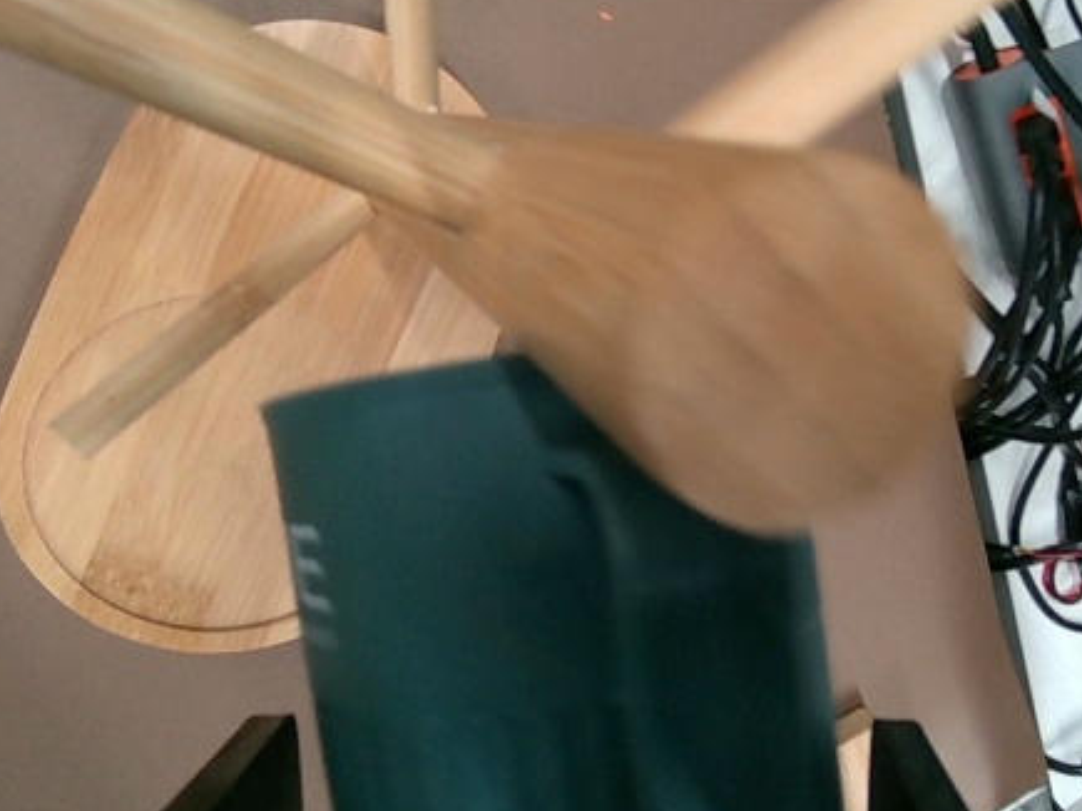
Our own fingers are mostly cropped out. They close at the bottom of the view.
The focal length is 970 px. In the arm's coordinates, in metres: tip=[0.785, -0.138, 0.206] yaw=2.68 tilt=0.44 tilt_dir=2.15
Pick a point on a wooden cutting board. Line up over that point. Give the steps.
Wooden cutting board: pixel (152, 536)
Where the gripper would land: (400, 426)
Error right in the picture ≈ -0.085 m
Error up in the picture ≈ -0.024 m
Picture right, in the arm's axes = (cos(yaw), sin(yaw)) = (cos(2.68), sin(2.68)) = (-0.895, 0.445)
Picture up, in the arm's axes = (-sin(yaw), cos(yaw)) = (-0.445, -0.895)
Move = error right × picture right + error up × picture up = -0.085 × (-0.895, 0.445) + (-0.024) × (-0.445, -0.895) = (0.087, -0.016) m
New position = tip + move = (0.785, -0.138) + (0.087, -0.016) = (0.872, -0.154) m
Distance to move = √(0.087² + (-0.016)²) = 0.088 m
Lined up before moving (within 0.02 m)? 0.088 ≥ 0.02, so no
